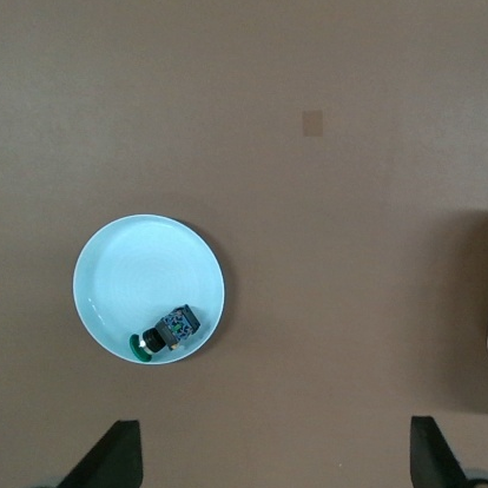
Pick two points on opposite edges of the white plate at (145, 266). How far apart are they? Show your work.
Real size ~ 18.2 cm
Opposite edges: (97, 341), (199, 238)
Apparent size = sqrt((199 - 97)**2 + (341 - 238)**2) = 145 px
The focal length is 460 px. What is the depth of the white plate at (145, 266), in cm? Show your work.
Depth = focal length * real size / apparent size = 460 * 18.2 / 145 = 57.7 cm
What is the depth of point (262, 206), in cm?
55.1
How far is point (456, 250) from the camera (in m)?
0.551
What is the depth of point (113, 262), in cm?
56.1
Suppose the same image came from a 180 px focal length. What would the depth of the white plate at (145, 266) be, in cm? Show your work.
Depth = focal length * real size / apparent size = 180 * 18.2 / 145 = 22.6 cm
